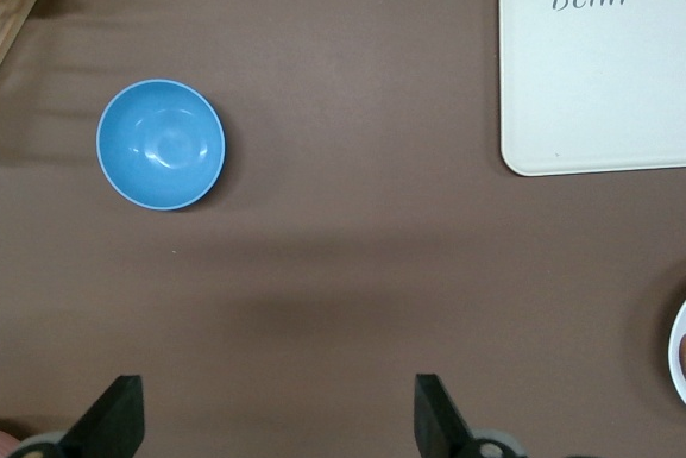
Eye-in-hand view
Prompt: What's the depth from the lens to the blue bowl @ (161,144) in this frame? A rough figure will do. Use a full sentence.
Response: The estimated depth of the blue bowl @ (161,144) from the camera is 51 cm.

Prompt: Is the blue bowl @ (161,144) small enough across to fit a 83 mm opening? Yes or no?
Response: No

